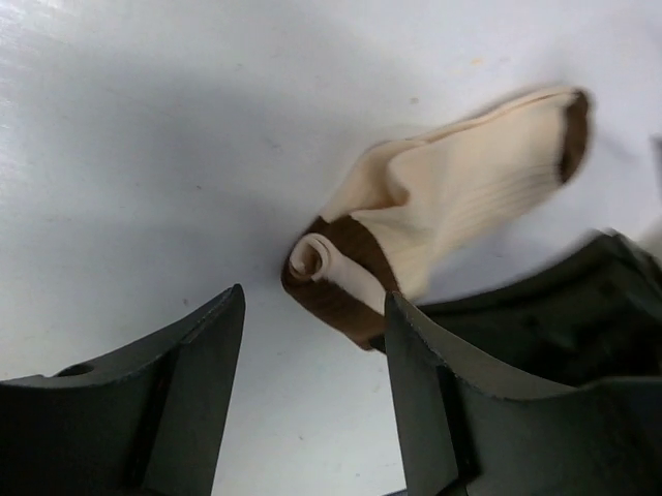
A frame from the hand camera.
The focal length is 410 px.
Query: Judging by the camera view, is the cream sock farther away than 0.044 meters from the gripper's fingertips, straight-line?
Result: Yes
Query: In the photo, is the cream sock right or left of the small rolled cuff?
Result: Right
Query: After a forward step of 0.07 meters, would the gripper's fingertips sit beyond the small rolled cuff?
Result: Yes
